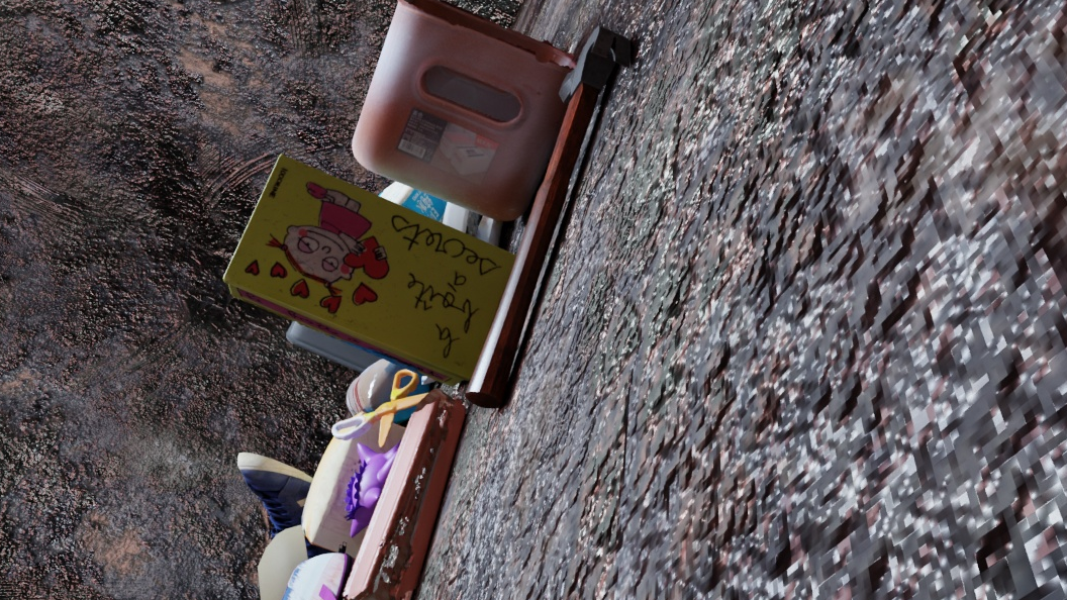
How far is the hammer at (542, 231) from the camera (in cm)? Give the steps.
Opposite edges: (611, 32), (472, 402)
Physical size across the view: about 27.9 cm
Size in pixels = sqrt((611 - 472)^2 + (402 - 32)^2) = 395 px
Focal length: about 930 px
Distance from the camera = focal length * physical size / size in pixels = 930 * 27.9 / 395 = 65.7 cm
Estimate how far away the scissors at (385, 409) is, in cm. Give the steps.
Opposite edges: (336, 439), (416, 372)
Physical size across the view: about 10.4 cm
Size in pixels = sqrt((416 - 336)^2 + (439 - 372)^2) = 104 px
Distance from the camera = focal length * physical size / size in pixels = 930 * 10.4 / 104 = 93.0 cm
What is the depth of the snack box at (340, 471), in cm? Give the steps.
Opposite edges: (378, 422), (328, 551)
Physical size across the view: about 15.4 cm
Size in pixels = sqrt((378 - 328)^2 + (551 - 422)^2) = 138 px
Distance from the camera = focal length * physical size / size in pixels = 930 * 15.4 / 138 = 103.8 cm
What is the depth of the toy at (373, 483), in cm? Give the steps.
Opposite edges: (382, 452), (352, 537)
Physical size across the view: about 8.6 cm
Size in pixels = sqrt((382 - 352)^2 + (537 - 452)^2) = 90 px
Distance from the camera = focal length * physical size / size in pixels = 930 * 8.6 / 90 = 88.9 cm
